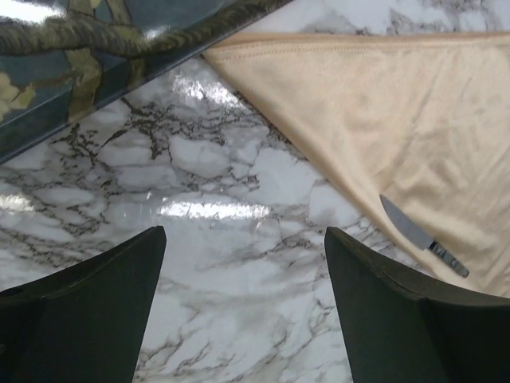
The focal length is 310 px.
Point to a napkin. 398,136
